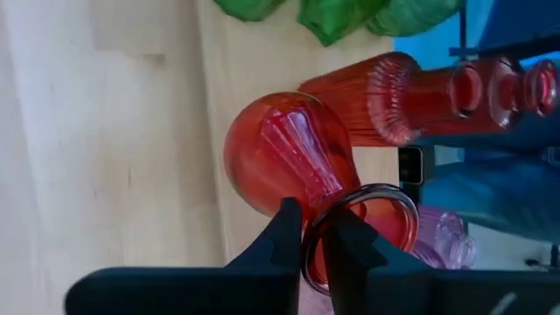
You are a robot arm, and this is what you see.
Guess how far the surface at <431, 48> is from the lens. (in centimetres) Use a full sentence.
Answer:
The surface at <431, 48> sits 165.2 centimetres from the camera.
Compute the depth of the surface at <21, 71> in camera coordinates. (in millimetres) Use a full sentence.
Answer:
Measured from the camera, the surface at <21, 71> is 189 millimetres away.
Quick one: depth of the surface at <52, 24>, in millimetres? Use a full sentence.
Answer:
The camera is separated from the surface at <52, 24> by 195 millimetres.
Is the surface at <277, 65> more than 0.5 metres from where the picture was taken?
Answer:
no
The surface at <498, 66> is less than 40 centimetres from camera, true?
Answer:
yes
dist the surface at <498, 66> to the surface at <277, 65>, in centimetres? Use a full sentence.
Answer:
The distance separating the surface at <498, 66> and the surface at <277, 65> is roughly 15.4 centimetres.
